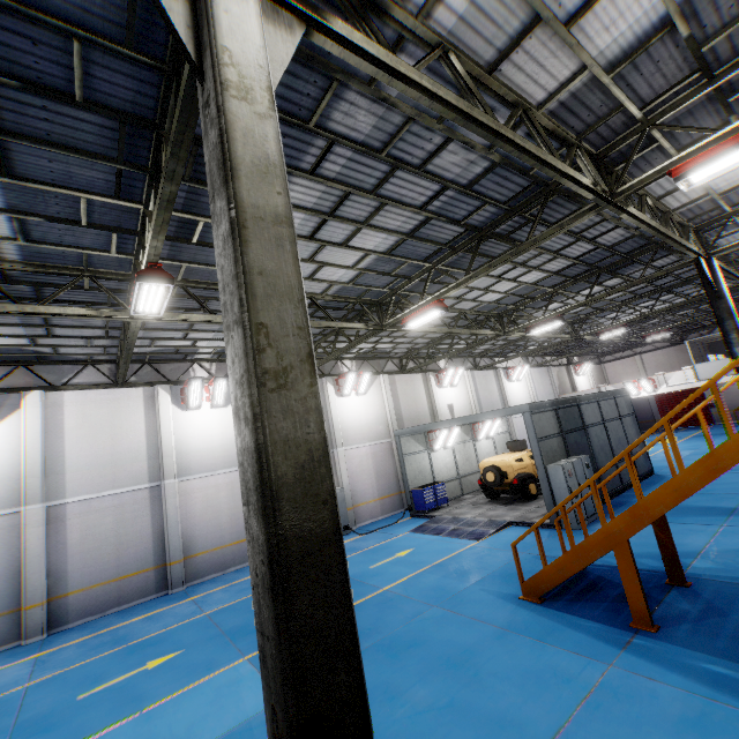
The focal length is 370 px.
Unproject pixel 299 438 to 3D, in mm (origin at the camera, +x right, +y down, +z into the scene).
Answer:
(-399, 392, 2109)

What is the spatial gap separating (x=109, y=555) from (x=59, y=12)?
1524 cm

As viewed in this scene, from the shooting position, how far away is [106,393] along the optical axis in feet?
47.3

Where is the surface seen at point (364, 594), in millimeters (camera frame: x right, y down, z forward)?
(-149, 6439, 10594)

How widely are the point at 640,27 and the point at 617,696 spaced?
9.58 m

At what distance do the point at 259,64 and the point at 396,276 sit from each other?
9247mm

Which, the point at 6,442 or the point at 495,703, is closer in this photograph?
the point at 495,703

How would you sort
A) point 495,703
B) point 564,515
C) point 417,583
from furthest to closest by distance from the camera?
point 417,583, point 564,515, point 495,703

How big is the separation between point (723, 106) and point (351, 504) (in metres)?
18.6

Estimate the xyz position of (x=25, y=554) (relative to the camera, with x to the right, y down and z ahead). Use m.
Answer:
(-11.04, 5.96, 11.88)

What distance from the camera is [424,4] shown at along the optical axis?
445cm

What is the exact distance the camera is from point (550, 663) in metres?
6.31

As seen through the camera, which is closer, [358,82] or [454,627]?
[358,82]

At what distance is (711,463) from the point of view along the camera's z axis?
5.97 meters

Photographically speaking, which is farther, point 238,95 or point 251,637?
point 251,637

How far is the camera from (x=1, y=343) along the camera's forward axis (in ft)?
37.9

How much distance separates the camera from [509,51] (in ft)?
16.9

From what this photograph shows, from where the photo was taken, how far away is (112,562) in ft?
43.4

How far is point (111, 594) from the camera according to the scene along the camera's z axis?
1299 centimetres

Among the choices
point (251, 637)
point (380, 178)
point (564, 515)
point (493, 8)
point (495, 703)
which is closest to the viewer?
point (493, 8)

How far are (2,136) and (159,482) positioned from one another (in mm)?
12735

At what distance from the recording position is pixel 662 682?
5.46 m

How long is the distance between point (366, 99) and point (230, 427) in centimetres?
1448
